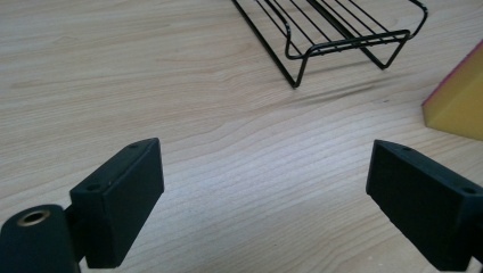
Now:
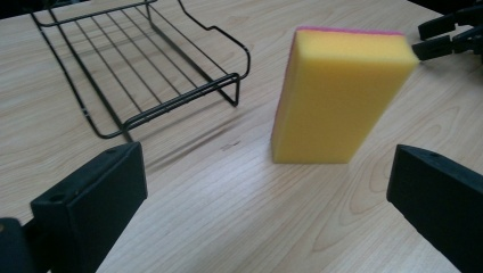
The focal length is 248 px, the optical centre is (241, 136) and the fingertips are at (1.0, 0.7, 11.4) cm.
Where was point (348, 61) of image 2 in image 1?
out of view
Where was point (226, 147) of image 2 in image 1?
[376, 101]
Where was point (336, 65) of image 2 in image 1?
out of view
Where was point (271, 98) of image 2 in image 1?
[420, 70]
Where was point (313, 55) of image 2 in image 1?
out of view
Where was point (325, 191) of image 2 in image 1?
out of view
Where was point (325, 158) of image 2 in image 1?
out of view
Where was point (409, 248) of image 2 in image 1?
out of view
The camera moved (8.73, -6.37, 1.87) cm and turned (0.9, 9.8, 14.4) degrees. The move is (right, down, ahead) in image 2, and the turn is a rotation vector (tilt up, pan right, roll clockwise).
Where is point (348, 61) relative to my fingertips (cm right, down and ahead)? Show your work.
Same point in image 1: out of view, so can't triangulate
Depth ≈ 13.8 cm
Right of the camera = (x - centre x) × depth / focal length = (348 - 241) × 13.8 / 248 = 6.0 cm
Down from the camera = (y - centre y) × depth / focal length = (61 - 136) × 13.8 / 248 = -4.2 cm
Offset = (right, down, depth) - fingertips = (6.0, -4.2, 13.8) - (1.0, 0.7, 11.4) = (5.0, -4.9, 2.4) cm
Between the fingers? no
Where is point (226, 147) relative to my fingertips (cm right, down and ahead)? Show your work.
Same point in image 1: (376, 101)
Lens distortion: small
With the camera's turn undone = (376, 101) rotated by (-0.9, -9.8, -14.4) degrees = (314, 82)
Shift in x = 314 - 226 = 88 px
Pixels from centre = 314 - 241 = 73 px
Depth = (focal length × move right - pixels from centre × move ahead) / shift = (248 × 8.73 - 73 × 1.87) / 88 = (2165.04 - 136.51) / 88 = 2028.53 / 88 = 23.1 cm
Right of the camera = (x - centre x) × depth / focal length = (226 - 241) × 23.1 / 248 = -1.4 cm
Down from the camera = (y - centre y) × depth / focal length = (147 - 136) × 23.1 / 248 = 1.0 cm
Offset = (right, down, depth) - fingertips = (-1.4, 1.0, 23.1) - (1.0, 0.7, 11.4) = (-2.4, 0.3, 11.7) cm
Between the fingers? no
